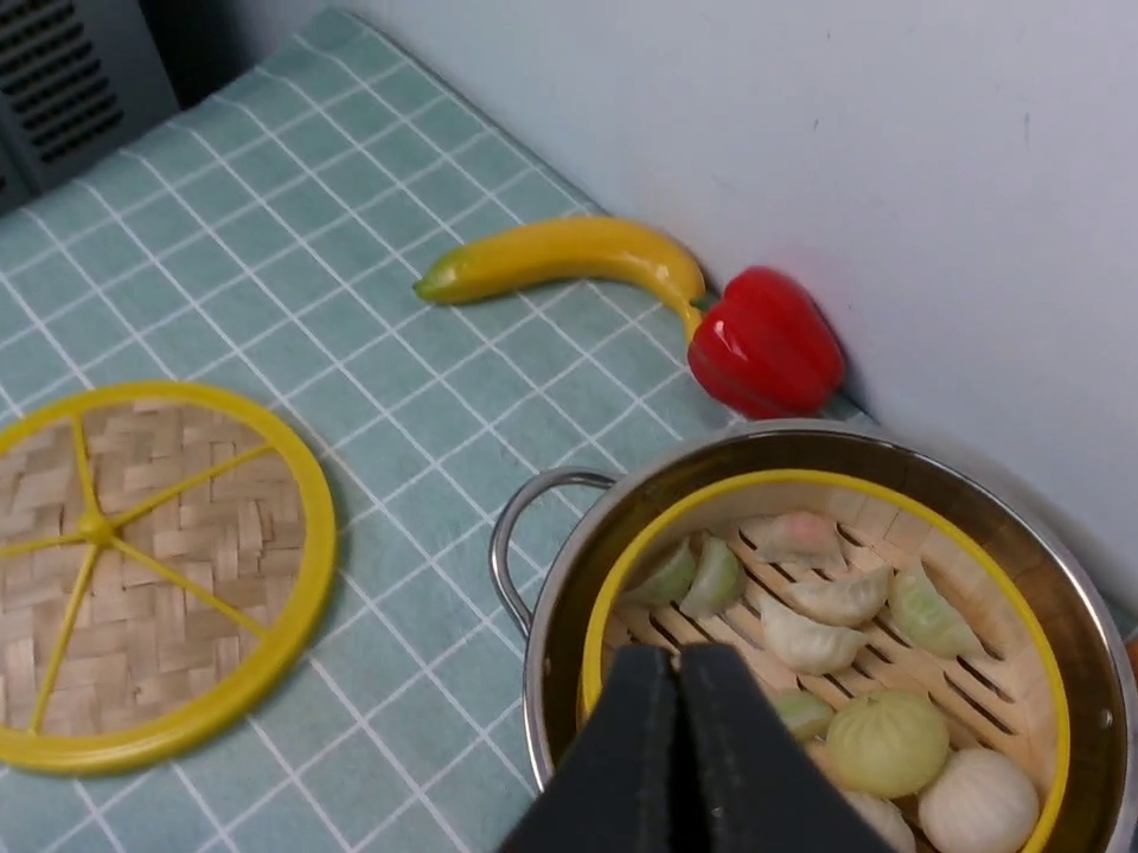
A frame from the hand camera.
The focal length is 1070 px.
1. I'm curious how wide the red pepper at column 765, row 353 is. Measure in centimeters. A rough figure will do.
8 cm
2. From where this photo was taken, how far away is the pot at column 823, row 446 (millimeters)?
539 mm
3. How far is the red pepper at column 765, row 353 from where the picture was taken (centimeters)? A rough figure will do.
58 cm
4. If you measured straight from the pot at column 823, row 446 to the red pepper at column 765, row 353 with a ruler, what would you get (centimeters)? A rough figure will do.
7 cm
